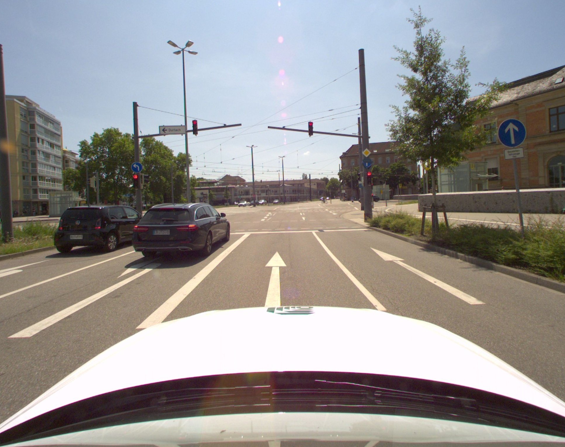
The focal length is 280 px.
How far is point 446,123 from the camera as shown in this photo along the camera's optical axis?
30.1ft

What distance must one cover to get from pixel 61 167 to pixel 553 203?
94.3m

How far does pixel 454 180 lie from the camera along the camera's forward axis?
28013 millimetres

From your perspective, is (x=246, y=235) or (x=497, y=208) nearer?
(x=246, y=235)

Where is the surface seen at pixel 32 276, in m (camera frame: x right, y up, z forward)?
(-5.27, -1.09, 6.21)

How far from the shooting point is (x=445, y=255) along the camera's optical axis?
7514 millimetres

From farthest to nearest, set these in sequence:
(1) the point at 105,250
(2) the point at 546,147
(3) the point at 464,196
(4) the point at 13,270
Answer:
(2) the point at 546,147 > (3) the point at 464,196 > (1) the point at 105,250 > (4) the point at 13,270

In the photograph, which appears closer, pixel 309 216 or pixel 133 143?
pixel 309 216

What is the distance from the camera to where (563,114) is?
3057 centimetres

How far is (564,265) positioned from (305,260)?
4849 mm

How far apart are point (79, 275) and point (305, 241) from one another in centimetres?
684

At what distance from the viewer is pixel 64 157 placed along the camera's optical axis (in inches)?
2971

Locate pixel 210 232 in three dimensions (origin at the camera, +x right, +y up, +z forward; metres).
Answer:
(-2.13, -0.25, 8.56)

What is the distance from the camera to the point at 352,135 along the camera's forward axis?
17479mm

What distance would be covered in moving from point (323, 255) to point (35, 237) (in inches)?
396

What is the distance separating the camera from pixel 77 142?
65530 millimetres

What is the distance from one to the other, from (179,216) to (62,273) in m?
2.71

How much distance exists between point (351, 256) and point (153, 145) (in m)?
82.2

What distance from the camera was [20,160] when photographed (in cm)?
5664

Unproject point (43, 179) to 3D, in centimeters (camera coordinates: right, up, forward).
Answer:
(-5250, 967, 6268)

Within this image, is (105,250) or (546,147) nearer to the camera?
(105,250)

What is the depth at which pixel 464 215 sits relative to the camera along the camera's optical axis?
17013mm

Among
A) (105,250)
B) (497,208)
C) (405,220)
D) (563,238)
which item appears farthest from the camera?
(497,208)
